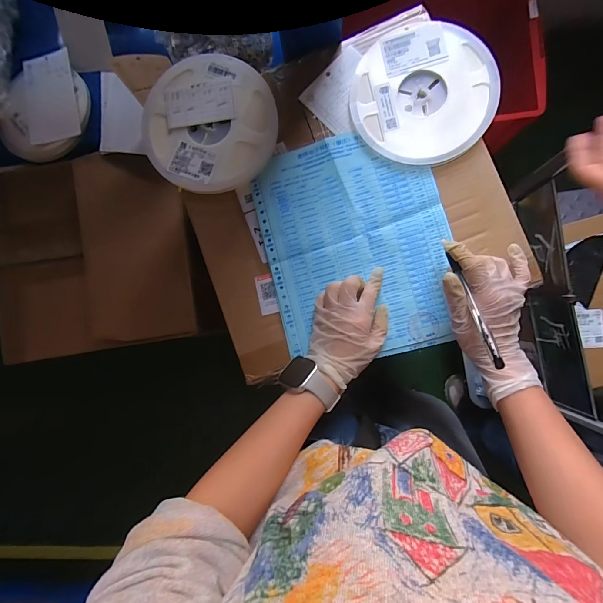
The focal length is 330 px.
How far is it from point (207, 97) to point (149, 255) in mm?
351

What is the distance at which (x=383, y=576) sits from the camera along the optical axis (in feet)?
0.543

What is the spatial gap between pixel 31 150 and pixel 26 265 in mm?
222

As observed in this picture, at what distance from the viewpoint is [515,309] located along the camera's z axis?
0.346 meters

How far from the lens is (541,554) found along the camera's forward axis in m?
0.203

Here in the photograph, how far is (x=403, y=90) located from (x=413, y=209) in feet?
0.503

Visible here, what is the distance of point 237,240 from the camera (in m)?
0.440

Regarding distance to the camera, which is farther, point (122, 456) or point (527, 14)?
point (527, 14)

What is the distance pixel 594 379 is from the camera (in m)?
0.908

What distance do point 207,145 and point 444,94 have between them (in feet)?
0.996

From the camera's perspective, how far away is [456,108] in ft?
1.340

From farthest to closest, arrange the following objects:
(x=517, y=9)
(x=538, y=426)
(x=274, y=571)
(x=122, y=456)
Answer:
(x=517, y=9) > (x=122, y=456) > (x=538, y=426) > (x=274, y=571)

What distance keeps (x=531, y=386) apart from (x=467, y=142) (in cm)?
29.1

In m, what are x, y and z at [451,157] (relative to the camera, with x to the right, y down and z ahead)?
(0.187, -0.179, 0.412)

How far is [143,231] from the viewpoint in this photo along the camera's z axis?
0.661m

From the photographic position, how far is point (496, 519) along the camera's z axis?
0.237 m

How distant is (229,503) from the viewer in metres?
0.273

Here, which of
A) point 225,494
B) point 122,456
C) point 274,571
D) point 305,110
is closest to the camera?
point 274,571

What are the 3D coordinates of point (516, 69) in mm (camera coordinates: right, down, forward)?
(623, -672, 962)

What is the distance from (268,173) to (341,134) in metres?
0.108

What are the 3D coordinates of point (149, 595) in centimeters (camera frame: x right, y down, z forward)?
(-8.8, 17.1, 19.3)

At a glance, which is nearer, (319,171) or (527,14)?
(319,171)

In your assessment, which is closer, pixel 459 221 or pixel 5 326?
pixel 459 221
